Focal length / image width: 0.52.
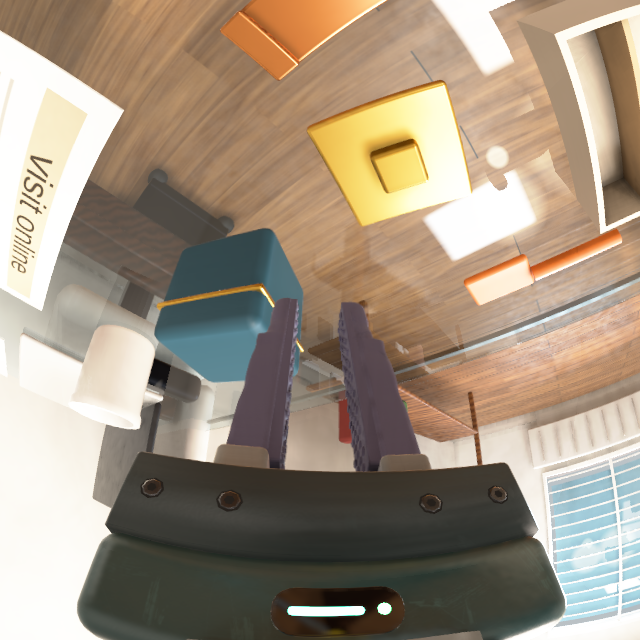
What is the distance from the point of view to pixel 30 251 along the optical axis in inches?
9.83

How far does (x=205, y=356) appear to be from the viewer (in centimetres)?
23.0

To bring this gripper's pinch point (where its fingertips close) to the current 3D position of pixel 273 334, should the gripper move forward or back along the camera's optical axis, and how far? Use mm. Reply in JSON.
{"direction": "back", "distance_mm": 41}

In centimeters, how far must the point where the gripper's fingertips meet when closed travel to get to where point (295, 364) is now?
9.3

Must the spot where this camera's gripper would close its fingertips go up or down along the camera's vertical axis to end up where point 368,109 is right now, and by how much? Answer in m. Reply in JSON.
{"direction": "up", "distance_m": 0.114}

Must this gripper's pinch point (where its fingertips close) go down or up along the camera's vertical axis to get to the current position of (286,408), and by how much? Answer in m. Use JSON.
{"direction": "down", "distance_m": 0.029}

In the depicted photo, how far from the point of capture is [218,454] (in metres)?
0.07

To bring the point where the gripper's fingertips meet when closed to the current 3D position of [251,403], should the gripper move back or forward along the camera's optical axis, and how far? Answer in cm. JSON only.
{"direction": "back", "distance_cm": 7.7}

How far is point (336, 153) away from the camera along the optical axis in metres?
0.18

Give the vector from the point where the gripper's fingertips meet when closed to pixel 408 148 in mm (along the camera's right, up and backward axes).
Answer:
(51, 95, 0)

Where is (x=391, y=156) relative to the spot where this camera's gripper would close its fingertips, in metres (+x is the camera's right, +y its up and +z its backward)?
(0.042, 0.092, -0.005)

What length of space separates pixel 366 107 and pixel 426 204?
0.08 meters

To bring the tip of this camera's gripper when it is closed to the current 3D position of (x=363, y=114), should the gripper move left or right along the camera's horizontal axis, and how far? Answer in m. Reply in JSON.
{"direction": "right", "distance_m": 0.025}

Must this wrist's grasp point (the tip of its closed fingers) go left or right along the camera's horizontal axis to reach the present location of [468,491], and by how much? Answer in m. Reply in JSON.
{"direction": "right", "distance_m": 0.030}

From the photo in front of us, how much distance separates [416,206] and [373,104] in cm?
8.0

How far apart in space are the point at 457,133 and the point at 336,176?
0.265 feet

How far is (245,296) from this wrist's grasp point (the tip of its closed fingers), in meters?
0.06

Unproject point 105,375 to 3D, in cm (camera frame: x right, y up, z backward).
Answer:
(-25.4, -6.6, -33.4)

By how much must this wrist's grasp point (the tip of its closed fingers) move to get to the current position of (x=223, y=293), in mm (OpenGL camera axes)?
(-62, 15, -42)

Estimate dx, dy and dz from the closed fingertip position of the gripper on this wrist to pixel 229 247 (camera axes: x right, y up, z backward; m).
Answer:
(-0.066, 0.051, -0.069)
